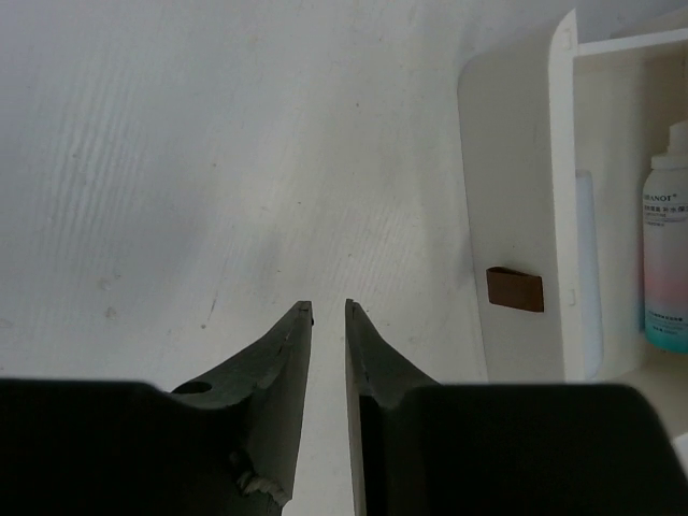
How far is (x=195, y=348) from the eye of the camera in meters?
0.239

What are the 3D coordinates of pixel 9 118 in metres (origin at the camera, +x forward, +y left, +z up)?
(0.194, 0.156, 0.068)

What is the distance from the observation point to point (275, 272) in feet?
0.802

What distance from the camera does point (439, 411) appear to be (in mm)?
32

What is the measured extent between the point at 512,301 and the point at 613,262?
0.127 meters

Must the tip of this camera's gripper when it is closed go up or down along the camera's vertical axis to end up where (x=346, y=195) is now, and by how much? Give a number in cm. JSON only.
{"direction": "up", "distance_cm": 5.7}

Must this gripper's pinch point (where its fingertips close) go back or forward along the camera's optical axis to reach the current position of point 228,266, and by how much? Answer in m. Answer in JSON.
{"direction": "forward", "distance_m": 0.086}

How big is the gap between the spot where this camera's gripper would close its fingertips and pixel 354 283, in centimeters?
11.1

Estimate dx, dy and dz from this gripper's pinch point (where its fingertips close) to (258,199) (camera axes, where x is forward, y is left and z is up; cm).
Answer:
(8.5, 4.1, 5.3)

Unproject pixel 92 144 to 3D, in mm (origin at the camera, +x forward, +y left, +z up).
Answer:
(206, 124, 59)

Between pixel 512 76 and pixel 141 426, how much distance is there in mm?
232

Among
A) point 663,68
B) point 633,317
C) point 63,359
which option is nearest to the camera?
point 63,359

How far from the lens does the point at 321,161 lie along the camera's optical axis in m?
0.240

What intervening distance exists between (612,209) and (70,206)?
34.2cm

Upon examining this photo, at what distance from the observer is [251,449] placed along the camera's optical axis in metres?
0.057

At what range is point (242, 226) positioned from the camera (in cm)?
23.4

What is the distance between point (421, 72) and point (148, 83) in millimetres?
151

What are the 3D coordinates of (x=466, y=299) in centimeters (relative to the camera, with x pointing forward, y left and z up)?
(28.6, -8.3, -2.4)

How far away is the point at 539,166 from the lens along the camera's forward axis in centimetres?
20.6

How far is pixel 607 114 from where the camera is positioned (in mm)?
285

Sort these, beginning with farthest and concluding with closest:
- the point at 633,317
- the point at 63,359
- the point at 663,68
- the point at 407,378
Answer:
the point at 633,317 > the point at 663,68 > the point at 63,359 > the point at 407,378

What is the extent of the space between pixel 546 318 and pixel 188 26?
240 mm

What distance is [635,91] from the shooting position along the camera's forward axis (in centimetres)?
28.2

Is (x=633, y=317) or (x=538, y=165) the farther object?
(x=633, y=317)

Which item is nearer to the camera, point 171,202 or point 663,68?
point 171,202

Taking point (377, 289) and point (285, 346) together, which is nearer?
point (285, 346)

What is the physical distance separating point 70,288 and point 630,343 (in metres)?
0.386
